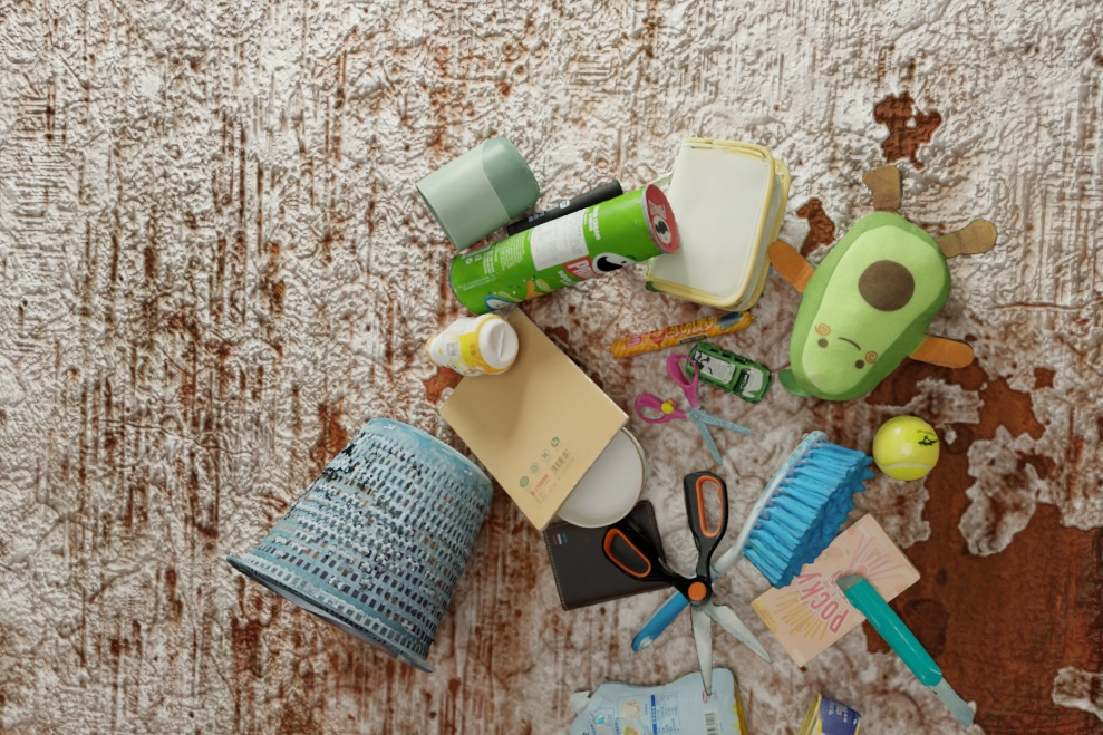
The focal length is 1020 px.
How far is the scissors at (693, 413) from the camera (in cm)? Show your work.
Edges: (666, 364), (751, 432)
Actual size across the view ≈ 11.2 cm
Size in pixels = √((751 − 666)² + (432 − 364)²) = 109 px
Depth = focal length × actual size ÷ size in pixels = 1020 × 11.2 ÷ 109 = 104.8 cm
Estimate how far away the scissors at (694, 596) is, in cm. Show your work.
Edges: (709, 471), (758, 656)
Actual size across the view ≈ 19.2 cm
Size in pixels = √((758 − 709)² + (656 − 471)²) = 191 px
Depth = focal length × actual size ÷ size in pixels = 1020 × 19.2 ÷ 191 = 102.5 cm
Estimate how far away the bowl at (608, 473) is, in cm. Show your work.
Edges: (631, 433), (563, 521)
Actual size across the view ≈ 11.6 cm
Size in pixels = √((631 − 563)² + (521 − 433)²) = 111 px
Depth = focal length × actual size ÷ size in pixels = 1020 × 11.6 ÷ 111 = 106.6 cm
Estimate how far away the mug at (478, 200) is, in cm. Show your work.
Edges: (434, 217), (527, 162)
Actual size across the view ≈ 11.3 cm
Size in pixels = √((527 − 434)² + (217 − 162)²) = 108 px
Depth = focal length × actual size ÷ size in pixels = 1020 × 11.3 ÷ 108 = 106.7 cm
